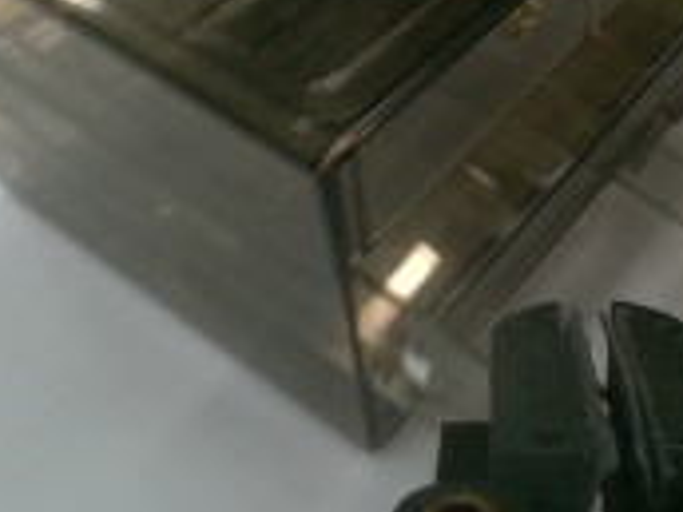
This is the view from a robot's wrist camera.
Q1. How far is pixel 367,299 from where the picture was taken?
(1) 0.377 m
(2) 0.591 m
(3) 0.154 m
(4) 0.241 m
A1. (3) 0.154 m

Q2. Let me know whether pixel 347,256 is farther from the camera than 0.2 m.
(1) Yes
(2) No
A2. (2) No

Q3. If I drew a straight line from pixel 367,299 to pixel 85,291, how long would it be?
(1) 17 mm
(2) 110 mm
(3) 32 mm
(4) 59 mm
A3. (2) 110 mm

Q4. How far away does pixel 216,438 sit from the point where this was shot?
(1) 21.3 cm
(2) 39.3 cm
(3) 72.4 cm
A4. (1) 21.3 cm

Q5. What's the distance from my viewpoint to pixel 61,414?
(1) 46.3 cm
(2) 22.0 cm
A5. (2) 22.0 cm

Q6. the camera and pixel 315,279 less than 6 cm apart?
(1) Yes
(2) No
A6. (2) No

